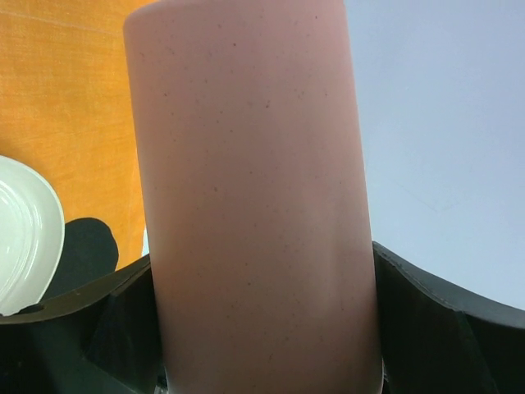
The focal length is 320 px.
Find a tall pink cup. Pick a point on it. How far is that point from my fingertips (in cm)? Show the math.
Where the fingertips would meet: at (268, 238), depth ≈ 14.9 cm
Tall pink cup: at (244, 108), depth ≈ 7.7 cm
Forward = object depth - fingertip depth = 7.7 - 14.9 = -7.2 cm
Right of the fingertips ≈ -0.6 cm
Down from the fingertips ≈ -4.0 cm
Total distance = √(forward² + right² + down²) = √((-7.2)² + (-0.6)² + (-4.0)²) = 8.3 cm
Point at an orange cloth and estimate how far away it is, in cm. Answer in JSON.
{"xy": [66, 122], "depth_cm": 28.7}
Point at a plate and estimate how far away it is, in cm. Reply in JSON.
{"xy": [31, 213], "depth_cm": 27.3}
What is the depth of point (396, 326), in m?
0.10
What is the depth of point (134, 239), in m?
0.48
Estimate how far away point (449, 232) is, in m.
0.59
